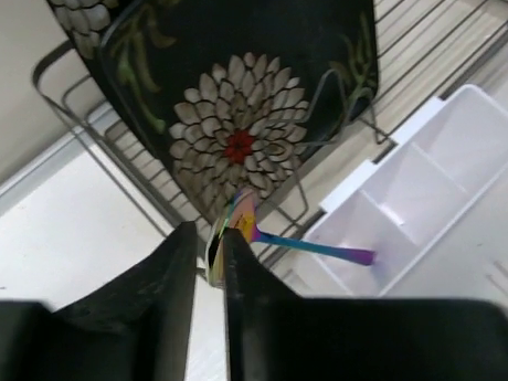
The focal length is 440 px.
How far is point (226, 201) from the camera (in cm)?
33.8
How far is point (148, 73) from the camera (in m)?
0.242
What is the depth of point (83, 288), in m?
0.407
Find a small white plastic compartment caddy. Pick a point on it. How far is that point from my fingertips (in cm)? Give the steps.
Where the fingertips would meet: pixel (207, 237), depth ~ 14.9 cm
Small white plastic compartment caddy: pixel (395, 205), depth ~ 25.7 cm
Forward = object depth - fingertip depth = 25.7 - 14.9 = 10.8 cm
Right of the fingertips ~ 10.7 cm
Down from the fingertips ~ -0.6 cm
Distance = sqrt(forward**2 + right**2 + down**2) = sqrt(10.8**2 + 10.7**2 + (-0.6)**2) = 15.2 cm
